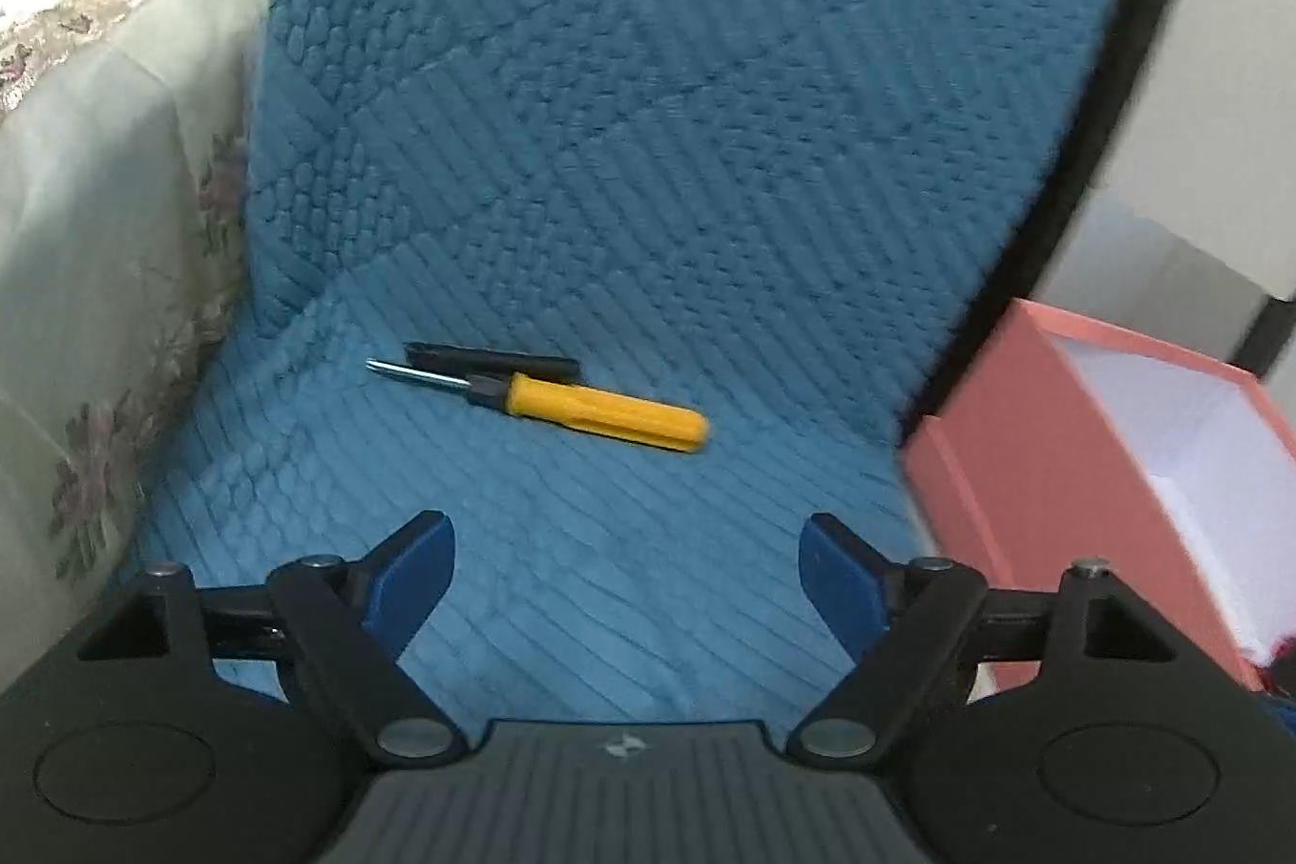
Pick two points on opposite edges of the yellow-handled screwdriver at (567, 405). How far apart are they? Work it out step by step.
True span ≈ 16.0 cm
Endpoints: (366, 362), (706, 435)
Span in pixels = √((706 − 366)² + (435 − 362)²) = 348 px
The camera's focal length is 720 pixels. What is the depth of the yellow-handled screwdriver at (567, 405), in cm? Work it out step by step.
Distance = focal length × true span ÷ span in pixels = 720 × 16.0 ÷ 348 = 33.1 cm
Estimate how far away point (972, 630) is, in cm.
8.4
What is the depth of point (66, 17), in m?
0.161
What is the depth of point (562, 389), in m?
0.323
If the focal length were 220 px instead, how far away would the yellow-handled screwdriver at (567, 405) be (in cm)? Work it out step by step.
Distance = focal length × true span ÷ span in pixels = 220 × 16.0 ÷ 348 = 10.1 cm
